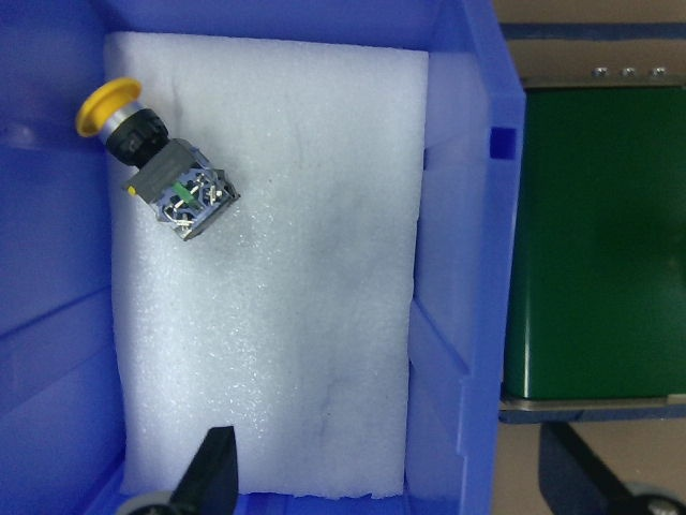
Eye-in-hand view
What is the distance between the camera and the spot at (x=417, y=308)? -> 27.4 centimetres or so.
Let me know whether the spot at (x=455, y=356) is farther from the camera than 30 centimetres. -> No.
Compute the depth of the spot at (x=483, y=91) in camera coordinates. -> About 16.7 centimetres from the camera.
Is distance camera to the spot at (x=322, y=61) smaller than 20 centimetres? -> No.
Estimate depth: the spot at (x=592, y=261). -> About 26.5 centimetres from the camera.
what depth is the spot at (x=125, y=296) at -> It's about 29.0 centimetres away.
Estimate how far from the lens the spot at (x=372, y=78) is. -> I'd say 27.5 centimetres.
